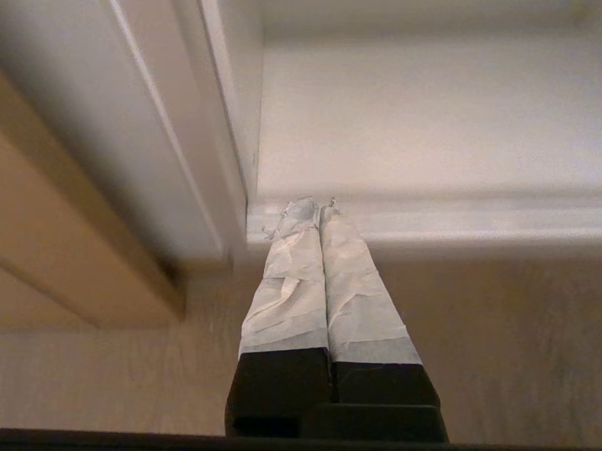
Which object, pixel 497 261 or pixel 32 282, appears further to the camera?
pixel 497 261

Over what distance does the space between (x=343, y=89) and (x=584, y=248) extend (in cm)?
55.3

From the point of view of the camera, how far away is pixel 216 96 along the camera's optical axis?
51.4 cm

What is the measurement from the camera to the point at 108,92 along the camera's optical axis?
1.274 ft

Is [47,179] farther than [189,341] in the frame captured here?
No

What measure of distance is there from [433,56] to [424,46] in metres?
0.035

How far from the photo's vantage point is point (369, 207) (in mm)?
755

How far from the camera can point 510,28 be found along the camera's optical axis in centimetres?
98.5

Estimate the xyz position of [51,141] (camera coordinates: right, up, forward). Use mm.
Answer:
(-216, 73, 339)

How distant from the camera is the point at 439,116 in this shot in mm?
852

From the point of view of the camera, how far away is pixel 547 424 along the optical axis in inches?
25.26

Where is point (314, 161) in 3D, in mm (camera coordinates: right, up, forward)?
(24, 123, 796)

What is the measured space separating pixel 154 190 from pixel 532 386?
65.7cm

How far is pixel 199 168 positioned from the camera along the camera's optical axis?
0.518 m

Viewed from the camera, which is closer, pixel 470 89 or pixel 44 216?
pixel 44 216

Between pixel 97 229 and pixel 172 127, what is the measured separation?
137 mm

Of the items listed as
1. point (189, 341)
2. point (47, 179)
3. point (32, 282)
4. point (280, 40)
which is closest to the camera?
point (47, 179)

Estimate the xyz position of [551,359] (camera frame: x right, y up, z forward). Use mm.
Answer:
(410, -221, 689)

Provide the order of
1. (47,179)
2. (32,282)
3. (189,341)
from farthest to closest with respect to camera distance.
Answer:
(189,341), (32,282), (47,179)

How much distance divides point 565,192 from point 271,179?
538 mm

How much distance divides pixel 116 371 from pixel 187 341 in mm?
130

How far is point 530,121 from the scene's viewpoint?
84.8 cm

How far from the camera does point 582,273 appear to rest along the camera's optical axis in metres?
0.764
